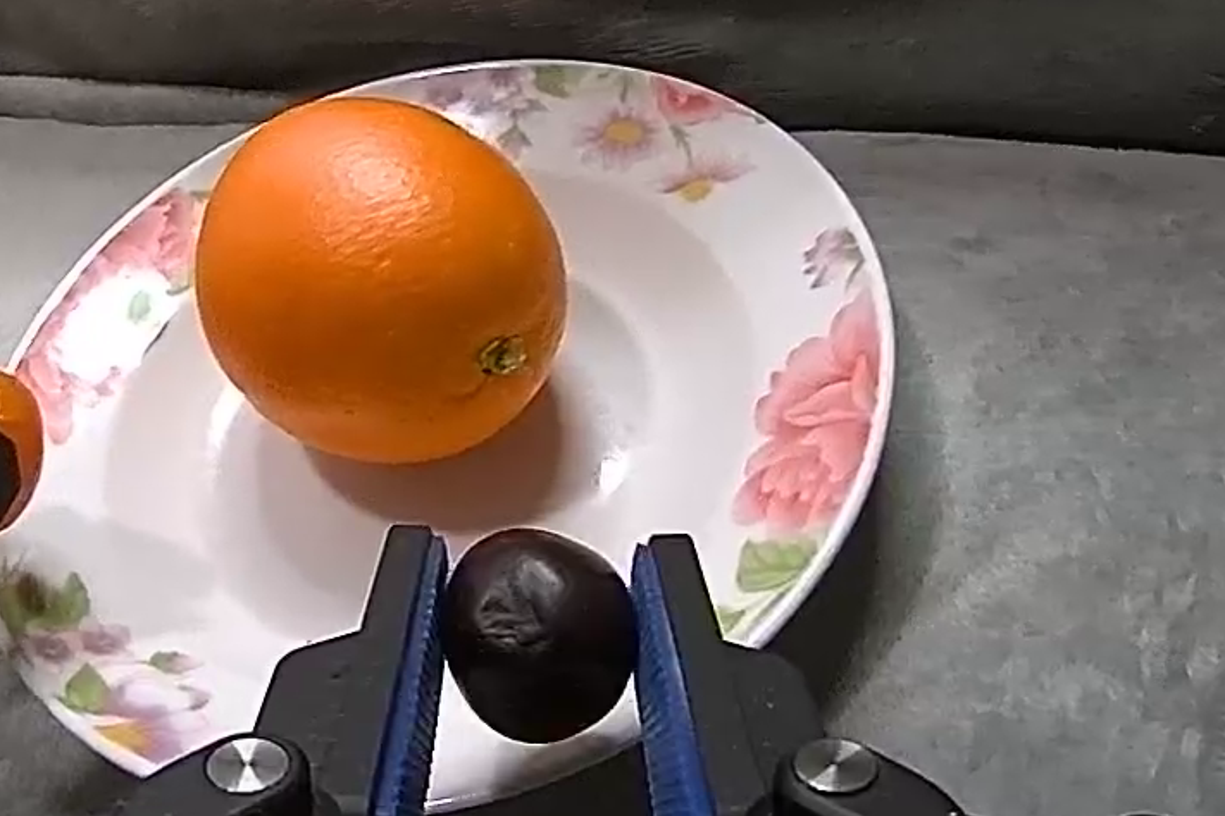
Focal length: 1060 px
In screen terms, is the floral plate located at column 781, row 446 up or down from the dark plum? up
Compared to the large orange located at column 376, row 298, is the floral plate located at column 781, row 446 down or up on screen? down
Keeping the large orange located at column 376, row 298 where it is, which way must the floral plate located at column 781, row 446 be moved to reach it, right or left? left
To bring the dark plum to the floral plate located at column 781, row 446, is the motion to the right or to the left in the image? right
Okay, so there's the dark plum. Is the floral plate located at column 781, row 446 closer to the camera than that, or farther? farther
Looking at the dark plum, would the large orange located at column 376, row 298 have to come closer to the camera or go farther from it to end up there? closer
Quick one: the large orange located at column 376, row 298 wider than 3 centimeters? yes
